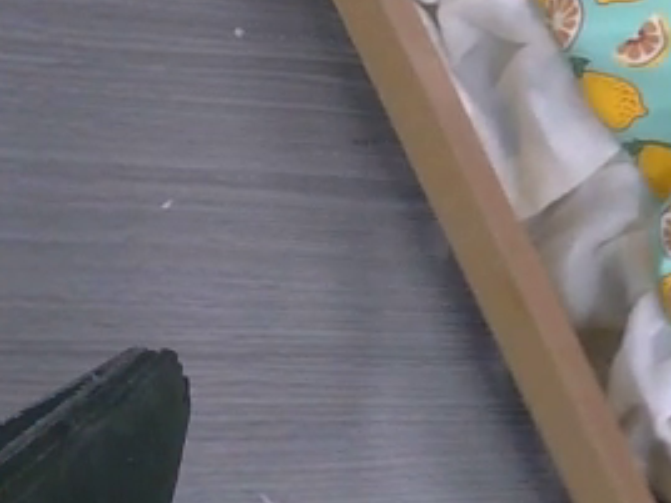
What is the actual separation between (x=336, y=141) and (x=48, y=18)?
0.114m

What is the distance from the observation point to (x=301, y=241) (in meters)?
0.384

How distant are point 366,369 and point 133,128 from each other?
0.125 meters

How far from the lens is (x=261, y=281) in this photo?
0.381 m

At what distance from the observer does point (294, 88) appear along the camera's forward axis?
15.36 inches

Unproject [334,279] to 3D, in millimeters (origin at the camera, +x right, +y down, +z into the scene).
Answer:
(0, 11, 384)

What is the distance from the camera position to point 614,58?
0.255 meters

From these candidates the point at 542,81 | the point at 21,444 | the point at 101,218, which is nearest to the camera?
the point at 21,444

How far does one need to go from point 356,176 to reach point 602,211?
14.6cm

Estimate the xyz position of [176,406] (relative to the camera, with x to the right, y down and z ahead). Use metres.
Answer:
(-0.023, 0.023, 0.150)

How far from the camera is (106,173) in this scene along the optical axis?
379 mm

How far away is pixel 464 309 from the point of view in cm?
38.8

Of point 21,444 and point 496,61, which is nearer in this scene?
point 21,444

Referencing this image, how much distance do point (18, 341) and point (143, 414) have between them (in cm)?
24.9

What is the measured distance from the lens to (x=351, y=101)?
1.287 ft

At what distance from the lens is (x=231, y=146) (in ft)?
1.263

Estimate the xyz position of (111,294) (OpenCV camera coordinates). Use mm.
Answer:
(-80, 16, 374)

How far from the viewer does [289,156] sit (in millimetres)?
387

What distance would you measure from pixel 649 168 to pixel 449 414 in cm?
15.8

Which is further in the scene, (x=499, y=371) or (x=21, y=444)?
(x=499, y=371)

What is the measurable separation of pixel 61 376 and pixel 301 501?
0.320 ft

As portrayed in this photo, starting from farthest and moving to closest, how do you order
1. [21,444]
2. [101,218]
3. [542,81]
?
1. [101,218]
2. [542,81]
3. [21,444]
